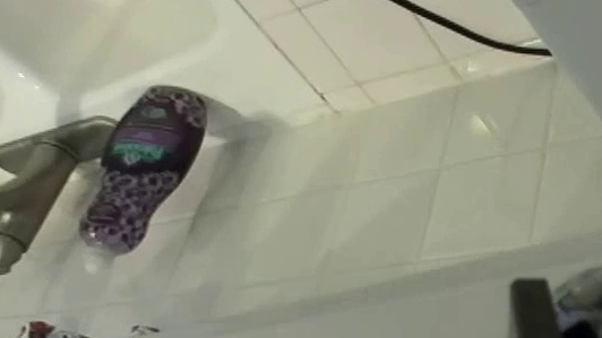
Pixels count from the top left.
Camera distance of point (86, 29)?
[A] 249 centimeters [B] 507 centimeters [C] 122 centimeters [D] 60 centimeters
C
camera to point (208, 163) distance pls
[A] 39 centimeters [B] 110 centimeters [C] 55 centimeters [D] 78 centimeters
B
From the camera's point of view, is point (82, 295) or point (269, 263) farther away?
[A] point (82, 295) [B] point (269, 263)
A
